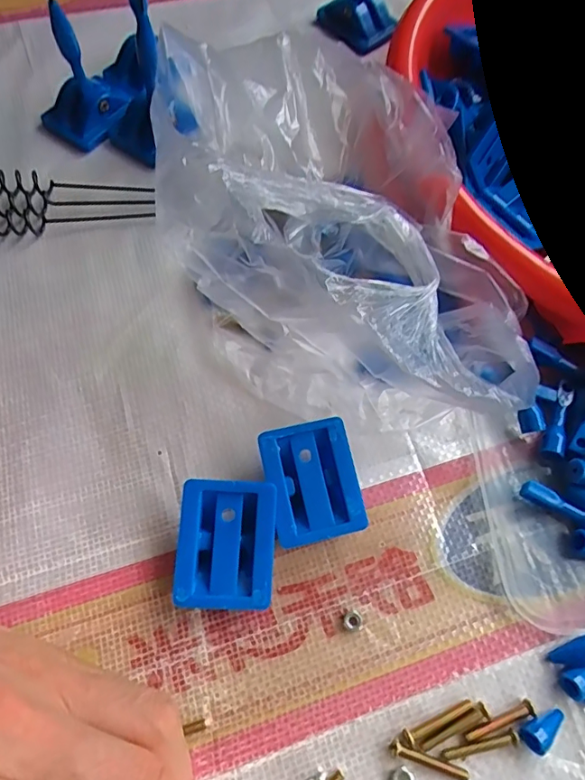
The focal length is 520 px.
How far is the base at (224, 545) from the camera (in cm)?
19.3
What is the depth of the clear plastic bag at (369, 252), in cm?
22.4
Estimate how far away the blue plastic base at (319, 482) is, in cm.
20.3
